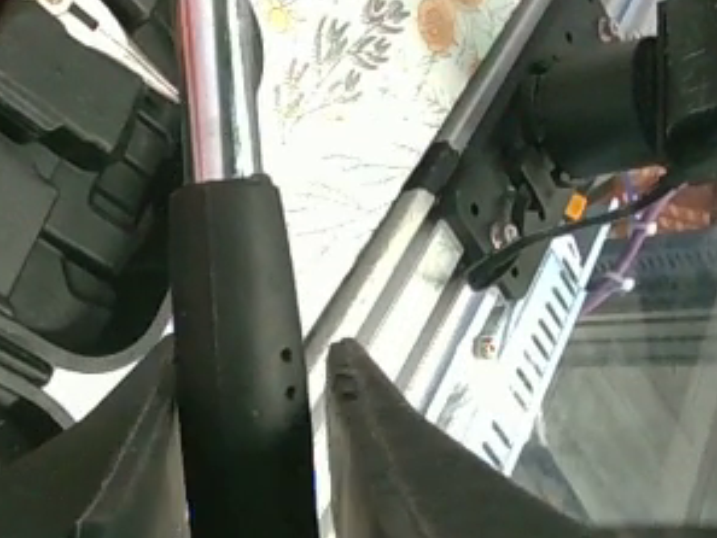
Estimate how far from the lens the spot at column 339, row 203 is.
about 38.3 cm
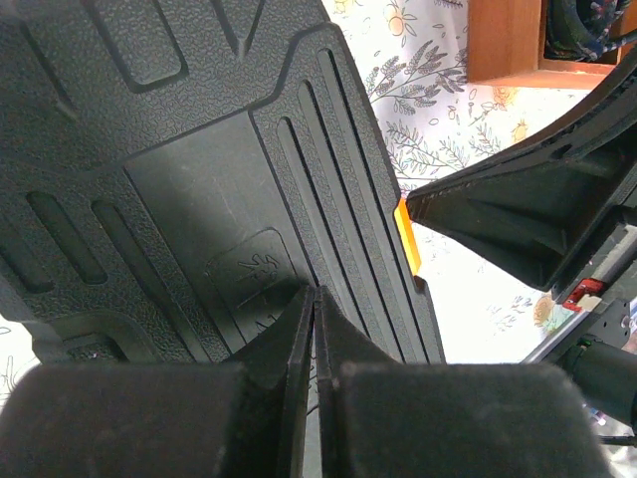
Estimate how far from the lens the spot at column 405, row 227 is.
about 16.5 cm
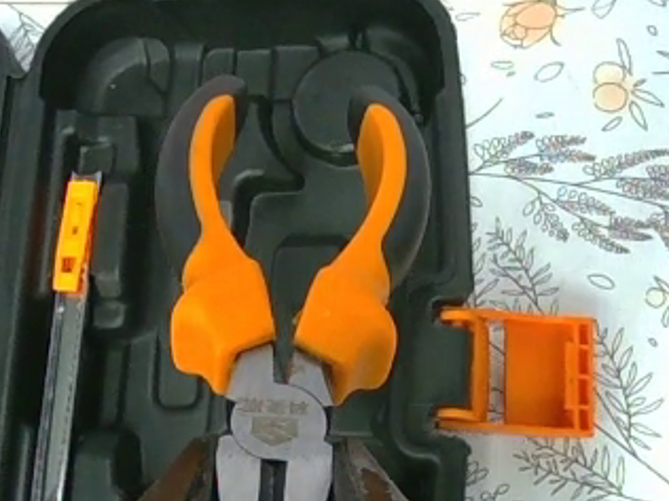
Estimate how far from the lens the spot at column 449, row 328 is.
about 23.3 cm
